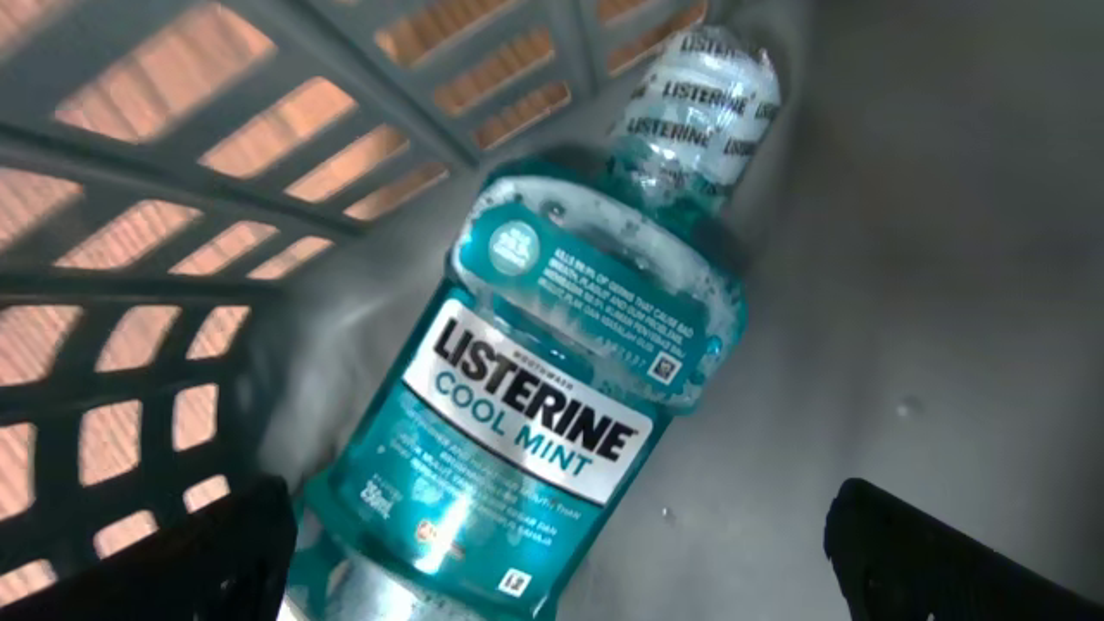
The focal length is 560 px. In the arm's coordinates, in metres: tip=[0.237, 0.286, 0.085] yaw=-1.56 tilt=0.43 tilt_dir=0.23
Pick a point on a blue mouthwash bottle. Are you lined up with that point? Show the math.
Blue mouthwash bottle: pixel (580, 325)
Going straight down, the gripper lands at: (565, 452)
Gap right in the image ≈ 0.003 m
Gap up in the image ≈ 0.029 m
Image right, in the arm's axes = (cos(yaw), sin(yaw)) = (cos(-1.56), sin(-1.56)) = (0.011, -1.000)
Image up, in the arm's axes = (-sin(yaw), cos(yaw)) = (1.000, 0.011)
Move = gap right × image right + gap up × image up = 0.003 × (0.011, -1.000) + 0.029 × (1.000, 0.011) = (0.029, -0.003) m
Target = tip + move = (0.237, 0.286) + (0.029, -0.003) = (0.266, 0.283) m
Length of the move = √(0.029² + (-0.003)²) = 0.029 m
Lined up (within 0.02 m)? 0.029 ≥ 0.02, so no
